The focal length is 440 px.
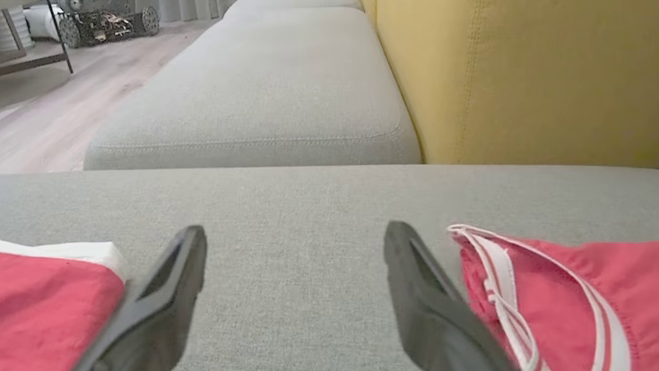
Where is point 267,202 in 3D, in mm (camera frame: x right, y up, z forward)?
(-61, -17, 432)

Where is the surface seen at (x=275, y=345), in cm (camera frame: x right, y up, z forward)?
(-3.5, -10.4, 28.0)

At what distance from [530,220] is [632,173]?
197 mm

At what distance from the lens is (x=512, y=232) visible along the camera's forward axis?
381mm

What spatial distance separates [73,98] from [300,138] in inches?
71.75

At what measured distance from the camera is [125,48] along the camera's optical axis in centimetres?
293.1

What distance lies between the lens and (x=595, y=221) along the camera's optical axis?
1.313ft

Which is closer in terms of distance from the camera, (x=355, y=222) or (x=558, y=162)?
(x=355, y=222)

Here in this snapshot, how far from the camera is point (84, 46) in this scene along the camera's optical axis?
10.040ft

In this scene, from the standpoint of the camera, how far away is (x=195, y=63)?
986 millimetres

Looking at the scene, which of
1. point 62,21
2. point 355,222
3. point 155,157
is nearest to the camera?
point 355,222

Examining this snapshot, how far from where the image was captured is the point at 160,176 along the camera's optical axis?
1.665ft

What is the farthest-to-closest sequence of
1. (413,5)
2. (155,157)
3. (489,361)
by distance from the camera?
(413,5), (155,157), (489,361)

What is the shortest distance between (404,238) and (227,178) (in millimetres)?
411

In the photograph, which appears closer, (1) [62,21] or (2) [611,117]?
(2) [611,117]

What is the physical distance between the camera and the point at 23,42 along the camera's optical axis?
3003 mm

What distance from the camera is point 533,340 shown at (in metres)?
0.241

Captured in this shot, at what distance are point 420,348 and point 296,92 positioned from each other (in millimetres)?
723

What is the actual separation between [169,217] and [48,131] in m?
1.619

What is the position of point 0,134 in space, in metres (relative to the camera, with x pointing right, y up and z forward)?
(-1.331, 0.208, 1.669)

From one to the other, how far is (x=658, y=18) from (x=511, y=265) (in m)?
0.429

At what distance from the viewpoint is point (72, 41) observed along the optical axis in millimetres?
3030
